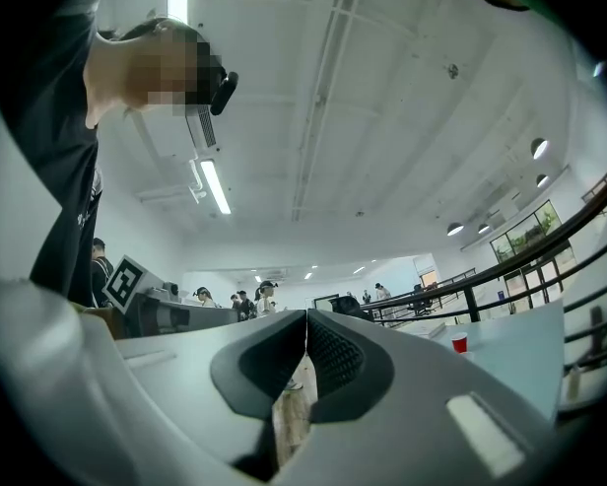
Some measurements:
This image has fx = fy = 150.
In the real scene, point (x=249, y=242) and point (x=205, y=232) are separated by 1.28 metres, point to point.
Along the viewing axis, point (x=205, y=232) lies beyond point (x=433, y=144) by 1.32 metres.
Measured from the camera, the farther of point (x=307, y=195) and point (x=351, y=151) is point (x=307, y=195).
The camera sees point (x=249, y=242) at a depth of 3.74 metres.
